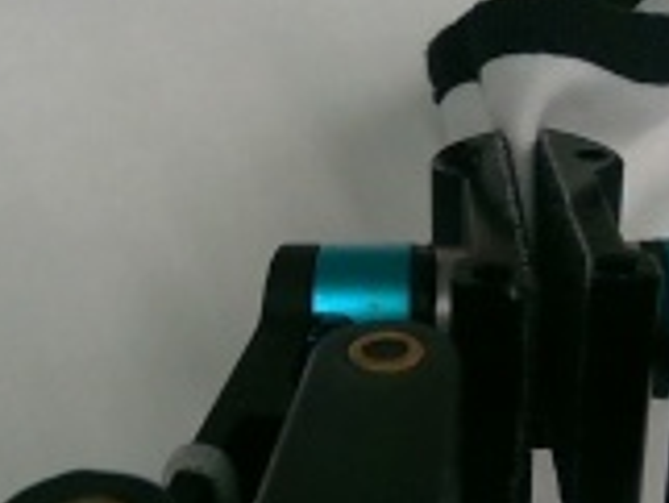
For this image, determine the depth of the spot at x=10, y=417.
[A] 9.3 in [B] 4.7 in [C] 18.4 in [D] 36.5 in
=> [B] 4.7 in
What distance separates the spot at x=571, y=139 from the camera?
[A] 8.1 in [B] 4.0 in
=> [B] 4.0 in
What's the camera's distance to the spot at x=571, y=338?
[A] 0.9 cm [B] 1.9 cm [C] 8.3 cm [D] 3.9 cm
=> [C] 8.3 cm
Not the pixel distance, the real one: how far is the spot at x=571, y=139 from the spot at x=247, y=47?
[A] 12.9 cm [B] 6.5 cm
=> [B] 6.5 cm
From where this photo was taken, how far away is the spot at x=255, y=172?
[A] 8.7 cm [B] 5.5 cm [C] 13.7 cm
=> [C] 13.7 cm
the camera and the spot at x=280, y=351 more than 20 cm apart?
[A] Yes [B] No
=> [B] No
